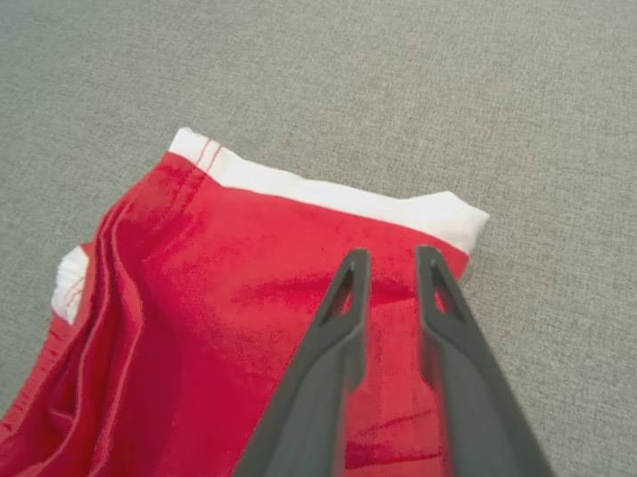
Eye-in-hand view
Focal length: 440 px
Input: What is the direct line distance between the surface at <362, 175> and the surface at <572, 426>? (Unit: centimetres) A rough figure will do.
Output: About 15 centimetres
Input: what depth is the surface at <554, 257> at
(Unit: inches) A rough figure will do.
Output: About 8 inches
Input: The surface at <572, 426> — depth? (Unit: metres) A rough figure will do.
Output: About 0.17 metres
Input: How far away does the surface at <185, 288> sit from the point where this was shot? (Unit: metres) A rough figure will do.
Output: About 0.16 metres
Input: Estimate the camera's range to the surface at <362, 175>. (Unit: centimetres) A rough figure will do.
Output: About 23 centimetres
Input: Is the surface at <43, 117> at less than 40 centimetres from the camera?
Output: Yes
